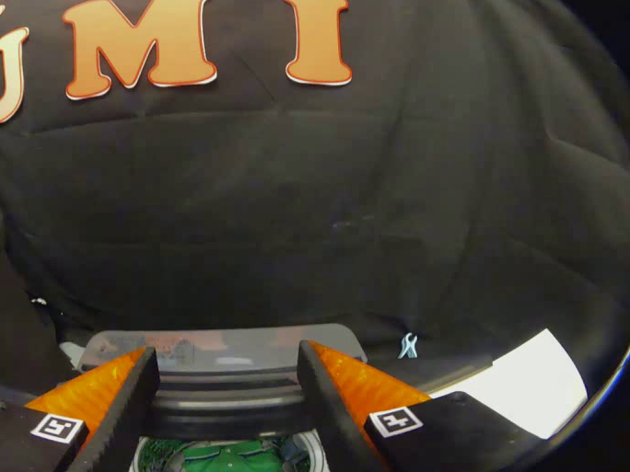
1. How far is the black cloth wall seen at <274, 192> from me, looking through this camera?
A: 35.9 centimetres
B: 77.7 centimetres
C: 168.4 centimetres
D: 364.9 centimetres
B
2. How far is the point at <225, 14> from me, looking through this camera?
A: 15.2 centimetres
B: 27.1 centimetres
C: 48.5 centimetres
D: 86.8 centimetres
C
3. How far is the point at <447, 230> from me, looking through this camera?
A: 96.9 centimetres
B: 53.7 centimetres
A
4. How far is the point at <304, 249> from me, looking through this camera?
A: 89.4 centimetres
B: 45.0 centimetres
A
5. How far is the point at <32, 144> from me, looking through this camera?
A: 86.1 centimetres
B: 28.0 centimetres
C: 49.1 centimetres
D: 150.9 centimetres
C
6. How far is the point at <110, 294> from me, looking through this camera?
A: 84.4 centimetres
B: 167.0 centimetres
A
